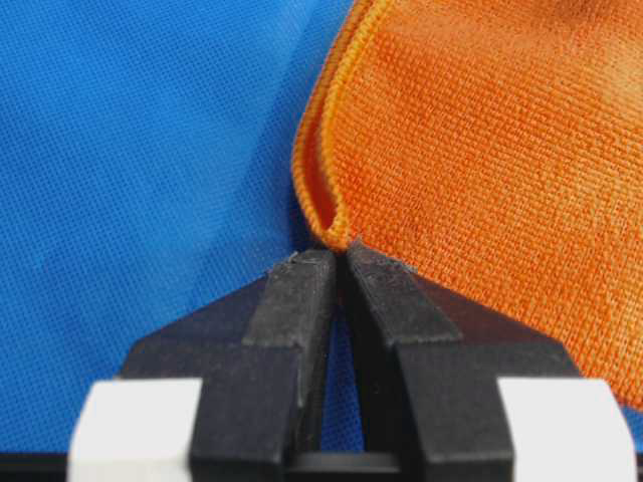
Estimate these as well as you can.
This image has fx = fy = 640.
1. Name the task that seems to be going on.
Gripping or handling a cloth, perhaps to fold it
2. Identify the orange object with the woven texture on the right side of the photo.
It is a piece of orange cloth, perhaps a towel or napkin.
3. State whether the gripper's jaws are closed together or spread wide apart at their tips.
Closed together at the tips
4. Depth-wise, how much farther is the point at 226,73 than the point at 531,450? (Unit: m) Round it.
~0.10 m
